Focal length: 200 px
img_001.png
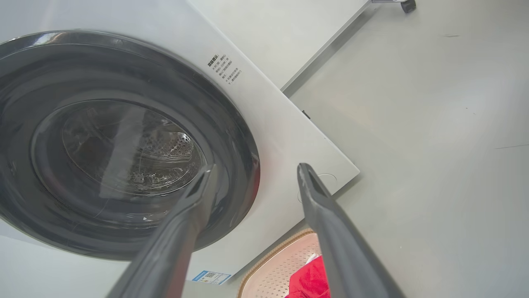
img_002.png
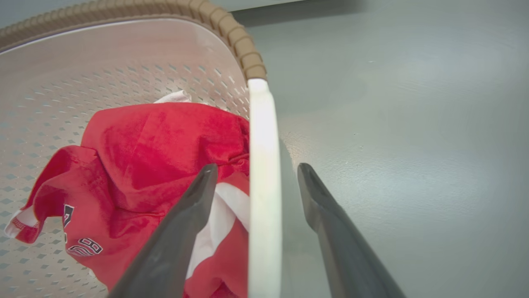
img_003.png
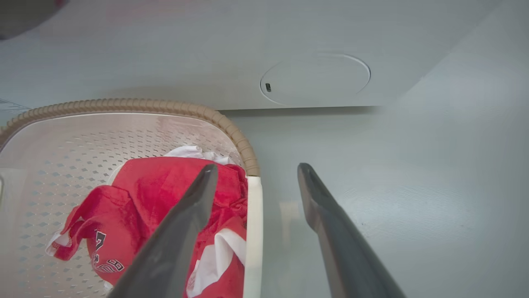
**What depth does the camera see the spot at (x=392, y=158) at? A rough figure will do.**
The depth is 26 centimetres.

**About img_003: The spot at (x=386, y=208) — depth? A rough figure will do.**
Around 25 centimetres.

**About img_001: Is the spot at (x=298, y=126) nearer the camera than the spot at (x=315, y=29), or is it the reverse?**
The spot at (x=298, y=126) is nearer.

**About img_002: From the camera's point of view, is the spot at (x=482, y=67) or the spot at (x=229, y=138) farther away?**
The spot at (x=482, y=67) sits farther back.

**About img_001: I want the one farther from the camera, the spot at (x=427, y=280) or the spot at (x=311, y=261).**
Looks like the spot at (x=311, y=261).

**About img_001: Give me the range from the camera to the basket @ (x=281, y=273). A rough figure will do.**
49 centimetres.

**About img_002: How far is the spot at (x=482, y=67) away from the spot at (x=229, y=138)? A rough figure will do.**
Best guess: 26 centimetres.

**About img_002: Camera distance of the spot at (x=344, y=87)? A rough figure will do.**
22 centimetres.

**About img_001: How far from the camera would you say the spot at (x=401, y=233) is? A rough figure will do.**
43 centimetres from the camera.

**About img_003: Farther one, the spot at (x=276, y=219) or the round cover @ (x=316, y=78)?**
I'd go with the spot at (x=276, y=219).

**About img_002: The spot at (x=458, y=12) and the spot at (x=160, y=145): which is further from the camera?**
That would be the spot at (x=458, y=12).

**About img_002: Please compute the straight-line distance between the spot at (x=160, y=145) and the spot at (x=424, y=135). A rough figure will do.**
Best guess: 24 centimetres.

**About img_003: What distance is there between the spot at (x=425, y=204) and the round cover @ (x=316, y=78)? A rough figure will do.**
Around 20 centimetres, point to point.

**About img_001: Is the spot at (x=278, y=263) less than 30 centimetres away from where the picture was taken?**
Nope

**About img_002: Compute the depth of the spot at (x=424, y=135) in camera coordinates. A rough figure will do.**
About 20 centimetres.

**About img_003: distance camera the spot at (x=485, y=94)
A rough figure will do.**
It's roughly 26 centimetres from the lens.

